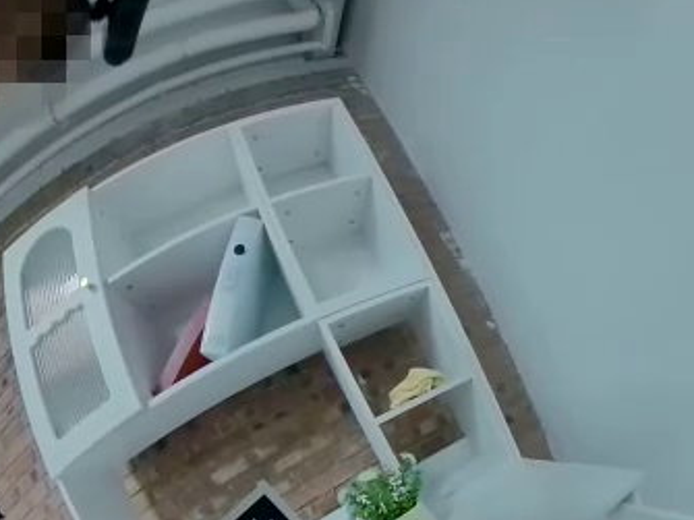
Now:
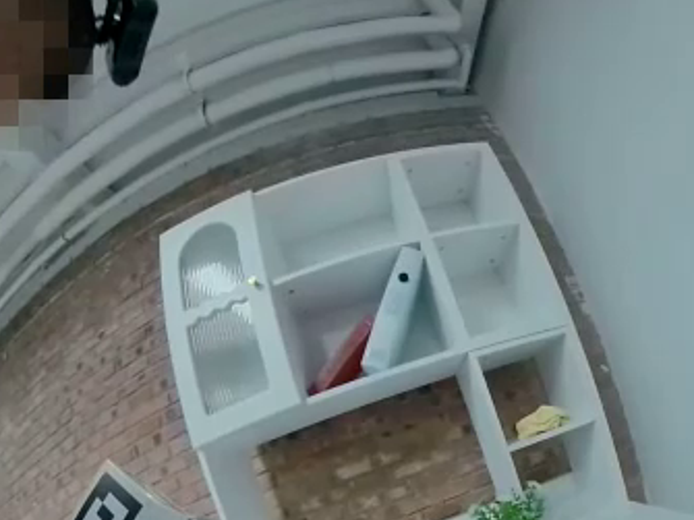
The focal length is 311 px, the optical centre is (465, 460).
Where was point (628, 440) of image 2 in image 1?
[524, 396]
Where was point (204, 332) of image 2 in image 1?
[46, 349]
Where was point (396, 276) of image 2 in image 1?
[232, 249]
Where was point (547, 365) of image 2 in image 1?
[421, 326]
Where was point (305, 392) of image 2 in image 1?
[148, 394]
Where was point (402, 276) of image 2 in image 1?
[238, 248]
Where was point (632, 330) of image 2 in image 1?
[511, 279]
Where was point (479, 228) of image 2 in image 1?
[326, 186]
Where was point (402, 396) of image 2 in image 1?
[268, 382]
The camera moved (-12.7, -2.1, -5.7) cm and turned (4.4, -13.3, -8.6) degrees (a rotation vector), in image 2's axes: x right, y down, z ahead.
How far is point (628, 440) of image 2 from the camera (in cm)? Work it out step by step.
Same point in image 1: (524, 396)
Lens distortion: too large to triangulate
Depth by eye: about 112.6 cm
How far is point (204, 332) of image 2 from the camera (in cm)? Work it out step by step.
Same point in image 1: (46, 349)
Lens distortion: too large to triangulate
Depth by eye: about 60.2 cm
